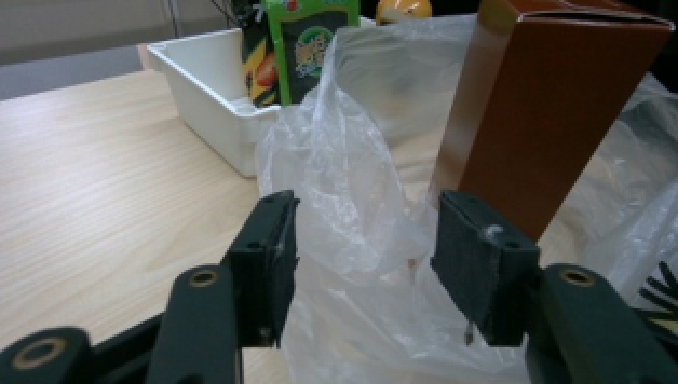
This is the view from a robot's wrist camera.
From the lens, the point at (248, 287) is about 71 millimeters away.
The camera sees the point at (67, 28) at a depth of 1277 millimeters.
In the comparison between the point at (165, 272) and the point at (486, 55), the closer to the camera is the point at (486, 55).
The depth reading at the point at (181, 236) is 272 millimeters.
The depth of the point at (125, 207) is 290 millimeters.
